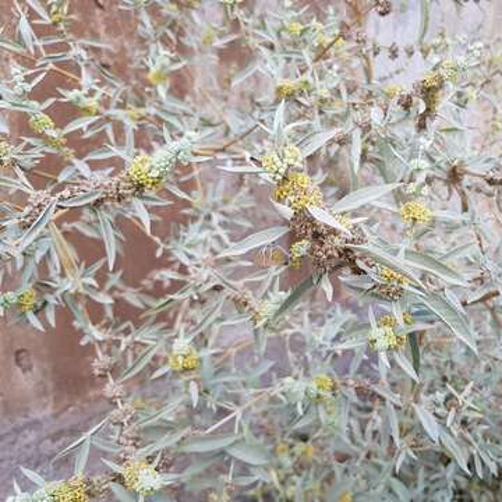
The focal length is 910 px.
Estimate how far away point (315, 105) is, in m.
0.446
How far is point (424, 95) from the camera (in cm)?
41.7
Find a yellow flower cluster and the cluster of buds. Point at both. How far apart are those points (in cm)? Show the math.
Yellow flower cluster: pixel (299, 193), depth ≈ 30.1 cm
Cluster of buds: pixel (159, 163), depth ≈ 32.6 cm
Offset across the image ≈ 5.2 cm
Depth offset = 32.6 − 30.1 = 2.5 cm
Total distance = √(offset across the image² + depth offset²) = √(5.2² + 2.5²) = 5.8 cm
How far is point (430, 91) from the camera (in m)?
0.415
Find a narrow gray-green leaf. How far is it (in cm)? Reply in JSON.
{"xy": [255, 241], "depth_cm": 31.3}
